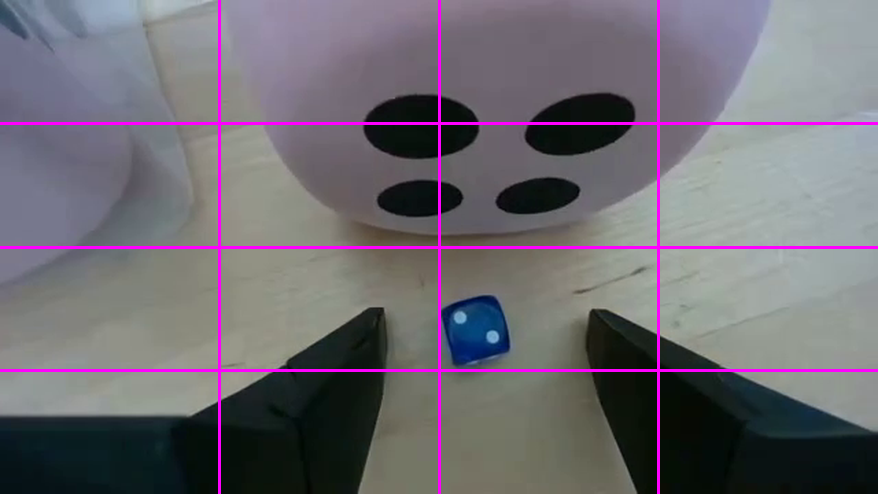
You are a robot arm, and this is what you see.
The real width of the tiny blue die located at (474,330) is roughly 0.6 inches.
